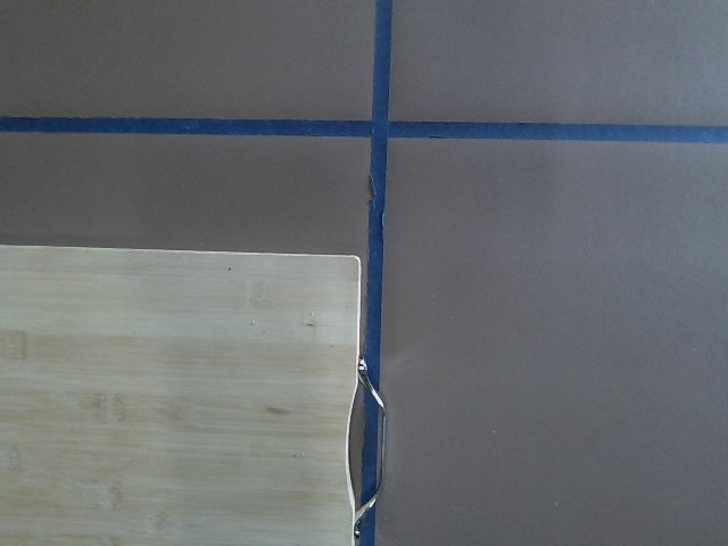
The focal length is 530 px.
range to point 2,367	13.3 inches
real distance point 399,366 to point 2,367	10.1 inches
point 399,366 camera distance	13.4 inches
